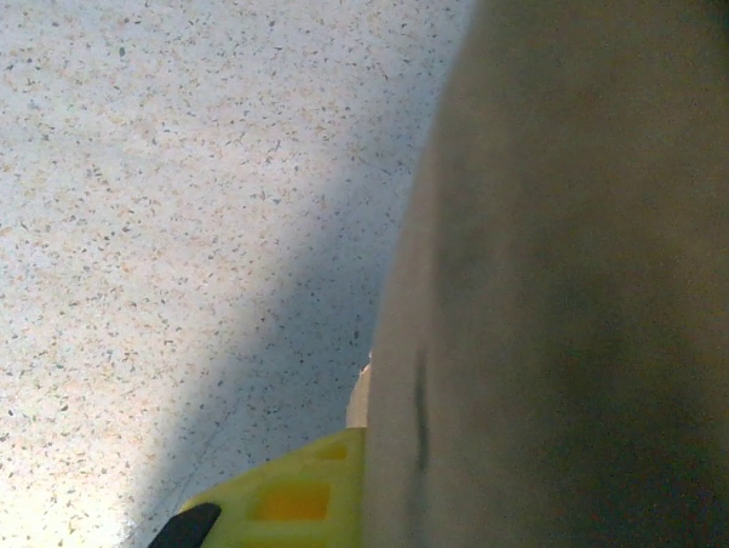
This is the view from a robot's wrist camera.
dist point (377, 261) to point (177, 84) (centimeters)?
Approx. 17 centimeters.
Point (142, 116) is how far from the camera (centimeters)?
Approx. 30 centimeters.
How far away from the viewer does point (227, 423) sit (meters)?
Approx. 0.31 meters.
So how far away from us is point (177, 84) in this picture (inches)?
Approx. 12 inches.
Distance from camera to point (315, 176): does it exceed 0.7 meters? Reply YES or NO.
NO.
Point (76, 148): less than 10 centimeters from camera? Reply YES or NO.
NO.
